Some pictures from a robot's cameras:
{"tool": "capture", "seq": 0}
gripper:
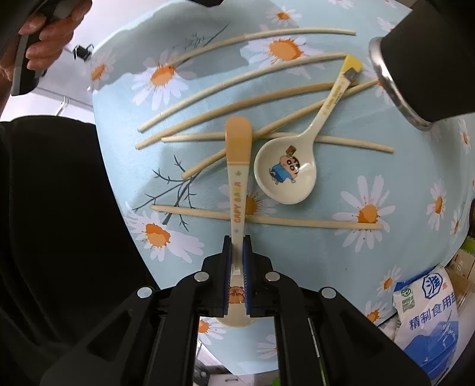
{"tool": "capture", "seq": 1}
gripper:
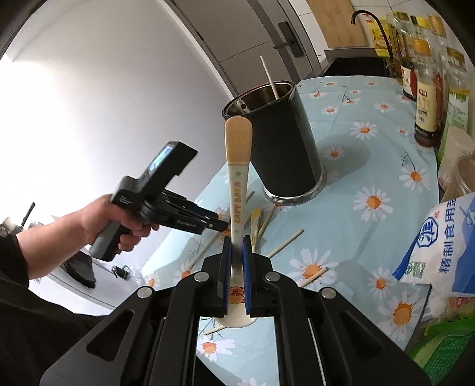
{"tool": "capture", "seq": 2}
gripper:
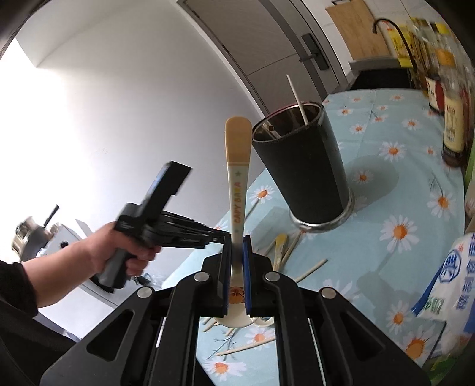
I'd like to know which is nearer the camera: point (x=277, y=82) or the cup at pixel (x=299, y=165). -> The cup at pixel (x=299, y=165).
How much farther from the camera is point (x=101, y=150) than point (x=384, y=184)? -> 0.799 m.
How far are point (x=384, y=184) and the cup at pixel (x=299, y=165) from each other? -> 0.179 m.
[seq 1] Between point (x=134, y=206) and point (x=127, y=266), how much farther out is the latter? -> 1.015 m.
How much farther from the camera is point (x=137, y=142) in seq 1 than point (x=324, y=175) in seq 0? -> 1.073 m.
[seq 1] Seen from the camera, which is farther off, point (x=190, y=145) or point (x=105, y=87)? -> Point (x=190, y=145).
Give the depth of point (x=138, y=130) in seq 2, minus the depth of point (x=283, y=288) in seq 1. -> 1.083 m.
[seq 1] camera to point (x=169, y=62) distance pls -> 1.138 m.
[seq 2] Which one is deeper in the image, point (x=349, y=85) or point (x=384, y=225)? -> Point (x=349, y=85).
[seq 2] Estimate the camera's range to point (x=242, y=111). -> 1.595 m.
